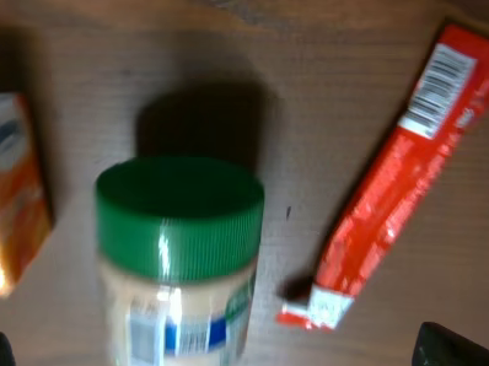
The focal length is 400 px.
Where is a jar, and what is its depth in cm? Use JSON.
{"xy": [179, 203], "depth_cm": 13.9}
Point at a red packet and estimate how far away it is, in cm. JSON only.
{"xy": [469, 65], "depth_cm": 15.2}
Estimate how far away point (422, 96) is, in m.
0.157
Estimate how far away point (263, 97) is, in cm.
17.0
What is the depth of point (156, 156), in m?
0.180
